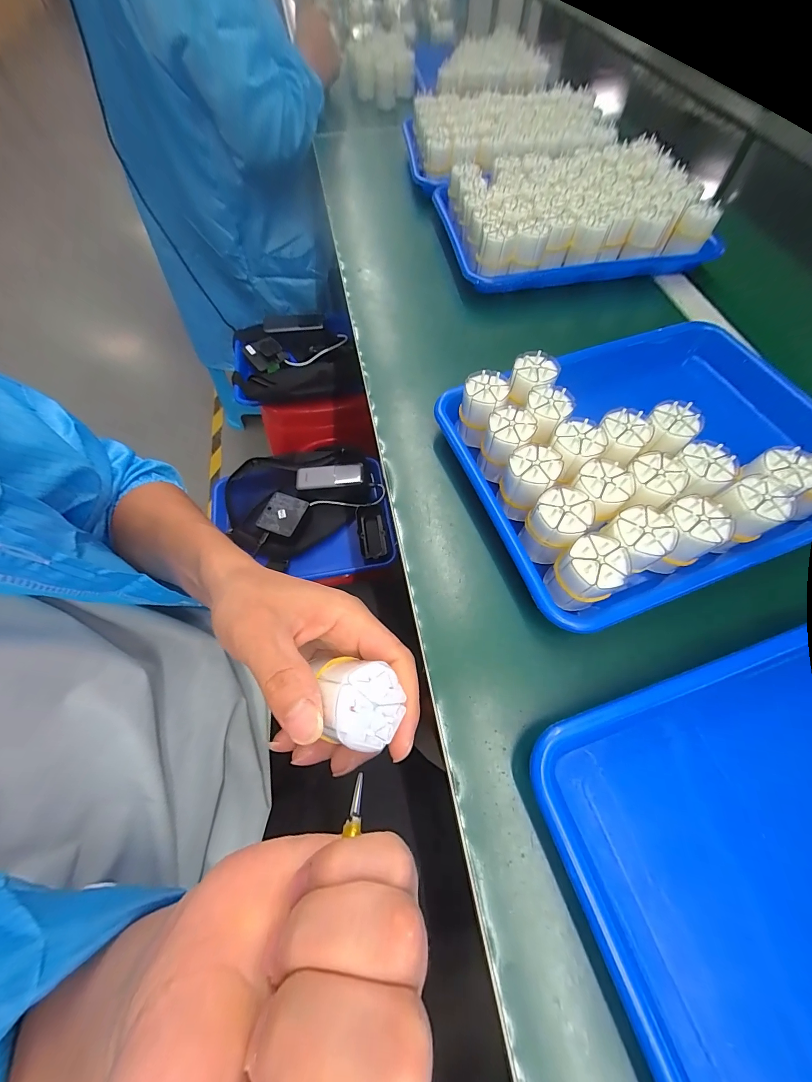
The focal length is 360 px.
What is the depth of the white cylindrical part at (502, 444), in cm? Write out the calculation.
Endpoints: (518, 407), (493, 483)
Real size ~ 6.7 cm
Size in the image = sqrt((518 - 493)**2 + (483 - 407)**2) = 80 px
Depth = focal length * real size / size in the image = 360 * 6.7 / 80 = 30.1 cm
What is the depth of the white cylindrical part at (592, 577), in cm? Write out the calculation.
Endpoints: (548, 590), (627, 551)
Real size ~ 6.2 cm
Size in the image = sqrt((627 - 548)**2 + (590 - 551)**2) = 88 px
Depth = focal length * real size / size in the image = 360 * 6.2 / 88 = 25.4 cm
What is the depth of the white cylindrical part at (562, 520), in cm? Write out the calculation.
Endpoints: (526, 551), (586, 495)
Real size ~ 6.2 cm
Size in the image = sqrt((586 - 526)**2 + (551 - 495)**2) = 82 px
Depth = focal length * real size / size in the image = 360 * 6.2 / 82 = 27.2 cm
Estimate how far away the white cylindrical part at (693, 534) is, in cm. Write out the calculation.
Endpoints: (648, 568), (732, 522)
Real size ~ 7.0 cm
Size in the image = sqrt((732 - 648)**2 + (568 - 522)**2) = 96 px
Depth = focal length * real size / size in the image = 360 * 7.0 / 96 = 26.2 cm
